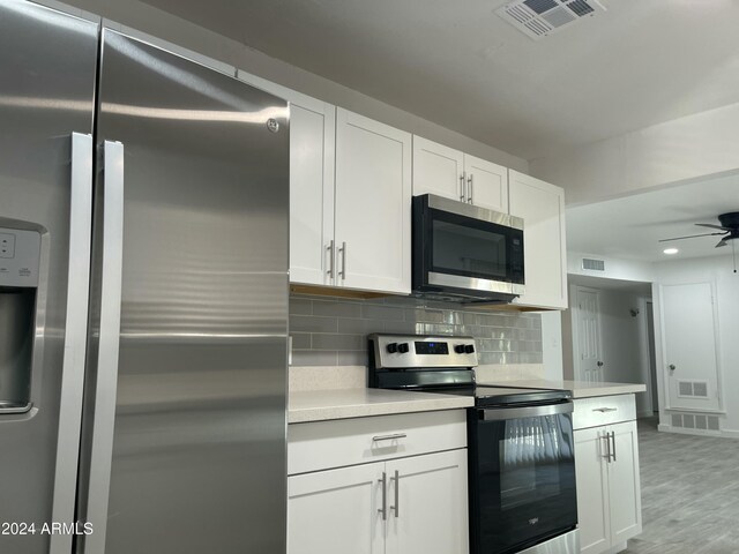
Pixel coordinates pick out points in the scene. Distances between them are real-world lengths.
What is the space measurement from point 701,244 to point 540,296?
4902mm

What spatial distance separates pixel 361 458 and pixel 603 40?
1.97 m

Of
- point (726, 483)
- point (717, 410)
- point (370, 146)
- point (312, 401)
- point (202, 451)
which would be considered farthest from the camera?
point (717, 410)

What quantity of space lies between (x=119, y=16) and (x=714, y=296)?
818 centimetres

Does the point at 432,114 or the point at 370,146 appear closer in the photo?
the point at 370,146

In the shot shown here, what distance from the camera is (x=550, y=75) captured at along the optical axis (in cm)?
270

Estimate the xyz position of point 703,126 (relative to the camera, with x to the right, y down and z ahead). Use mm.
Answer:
(1847, -833, 3102)

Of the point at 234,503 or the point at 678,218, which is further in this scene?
the point at 678,218

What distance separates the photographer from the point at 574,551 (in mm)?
2656

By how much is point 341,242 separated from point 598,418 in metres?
1.76

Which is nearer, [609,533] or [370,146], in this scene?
[370,146]

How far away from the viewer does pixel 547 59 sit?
254cm

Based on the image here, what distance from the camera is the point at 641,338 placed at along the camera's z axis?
10070 millimetres

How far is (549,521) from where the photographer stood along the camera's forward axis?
253 cm

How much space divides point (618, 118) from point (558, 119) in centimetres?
33

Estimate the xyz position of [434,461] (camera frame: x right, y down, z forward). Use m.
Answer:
(0.24, 0.68, 2.09)

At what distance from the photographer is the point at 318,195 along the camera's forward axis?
2223 mm

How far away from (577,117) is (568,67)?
2.06ft

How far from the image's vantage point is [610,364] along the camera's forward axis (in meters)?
9.19

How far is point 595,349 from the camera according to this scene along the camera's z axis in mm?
8906

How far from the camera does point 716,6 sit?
7.02 feet

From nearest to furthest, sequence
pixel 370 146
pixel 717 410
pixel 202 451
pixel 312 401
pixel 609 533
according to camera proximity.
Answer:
pixel 202 451 < pixel 312 401 < pixel 370 146 < pixel 609 533 < pixel 717 410

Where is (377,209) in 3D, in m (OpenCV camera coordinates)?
(0.03, -0.29, 2.44)
